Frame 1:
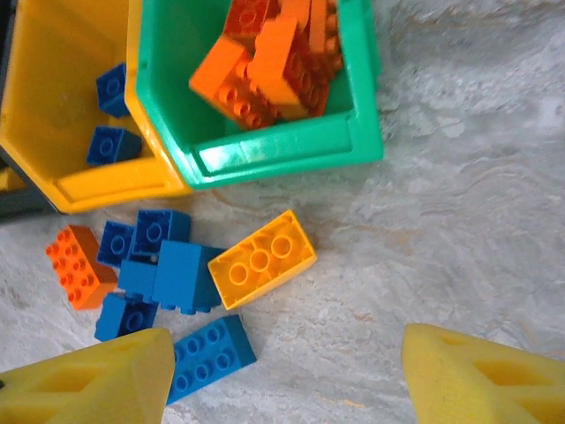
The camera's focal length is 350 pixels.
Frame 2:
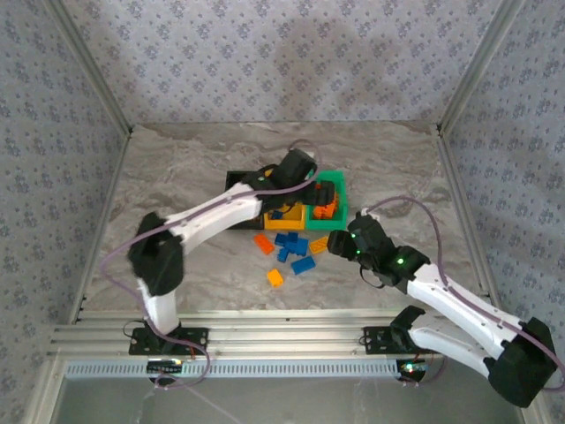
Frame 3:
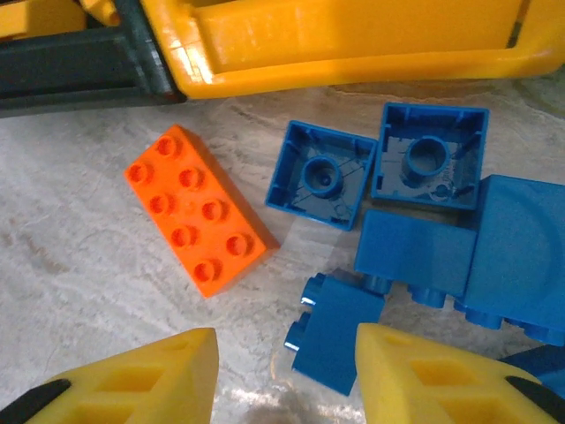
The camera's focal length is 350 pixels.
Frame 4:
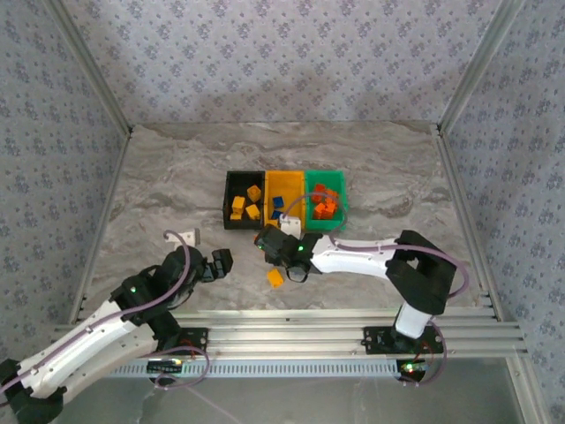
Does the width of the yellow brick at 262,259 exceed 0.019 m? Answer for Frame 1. Yep
